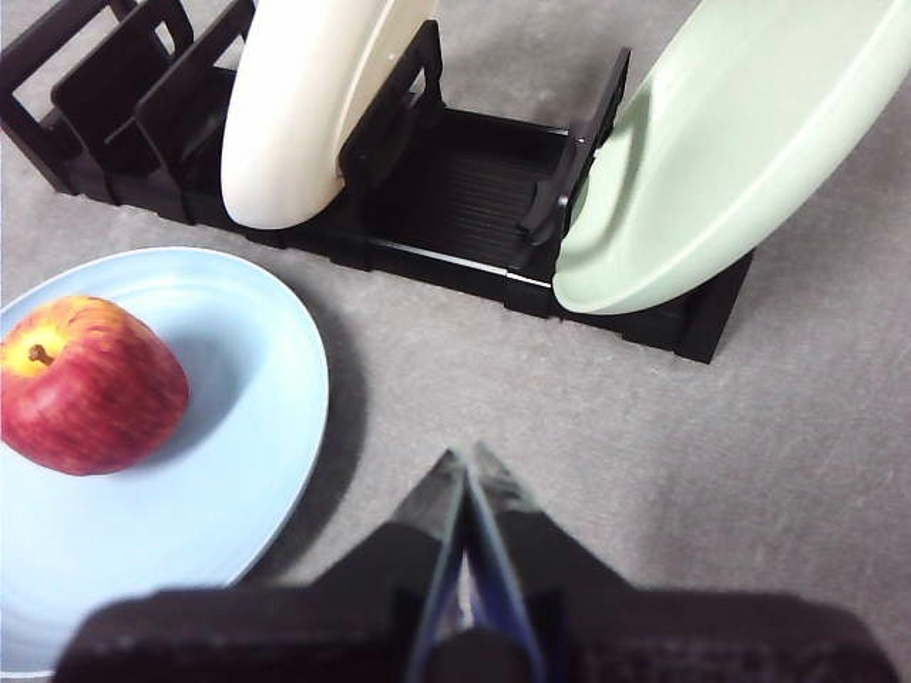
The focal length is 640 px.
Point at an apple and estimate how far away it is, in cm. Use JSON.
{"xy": [96, 390], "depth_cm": 24.4}
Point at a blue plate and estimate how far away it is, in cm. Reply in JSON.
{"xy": [191, 515], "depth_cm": 27.7}
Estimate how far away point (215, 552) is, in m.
0.266
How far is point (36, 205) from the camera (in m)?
0.396
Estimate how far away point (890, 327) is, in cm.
29.4
